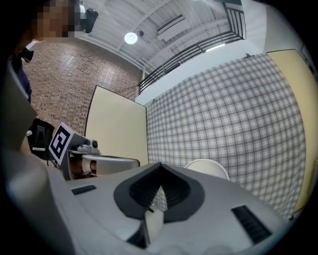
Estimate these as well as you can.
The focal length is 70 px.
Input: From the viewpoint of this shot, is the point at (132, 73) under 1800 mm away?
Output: No.
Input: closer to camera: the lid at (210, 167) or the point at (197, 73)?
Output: The lid at (210, 167), it seems.
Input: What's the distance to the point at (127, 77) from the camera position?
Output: Maybe 291.2 cm.
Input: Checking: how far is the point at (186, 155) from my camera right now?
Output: It's about 68.6 cm away.
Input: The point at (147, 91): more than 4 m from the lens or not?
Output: No.
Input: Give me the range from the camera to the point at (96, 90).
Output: 68.6 cm.
